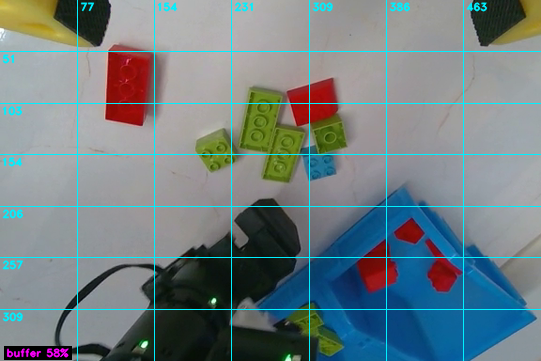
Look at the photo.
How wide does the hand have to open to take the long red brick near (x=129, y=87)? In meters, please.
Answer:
0.035
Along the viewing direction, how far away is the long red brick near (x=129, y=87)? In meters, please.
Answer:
0.318
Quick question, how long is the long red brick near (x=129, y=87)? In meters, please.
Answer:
0.066
